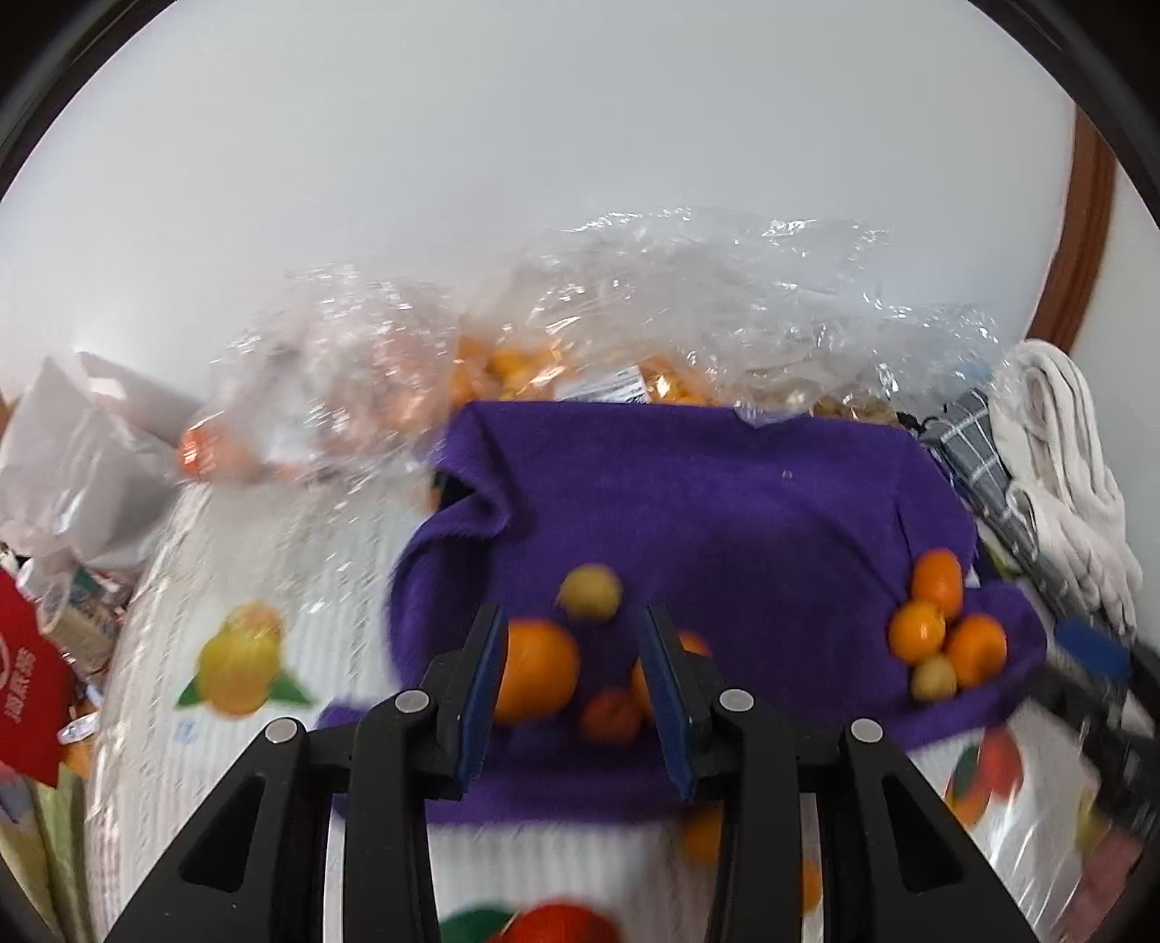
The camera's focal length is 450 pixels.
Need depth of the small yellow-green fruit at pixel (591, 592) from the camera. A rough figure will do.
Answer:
~185 mm.
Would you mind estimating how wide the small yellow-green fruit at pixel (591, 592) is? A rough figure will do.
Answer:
~27 mm.
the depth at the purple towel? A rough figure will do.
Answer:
~255 mm.
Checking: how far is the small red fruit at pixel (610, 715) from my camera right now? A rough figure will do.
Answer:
~148 mm.
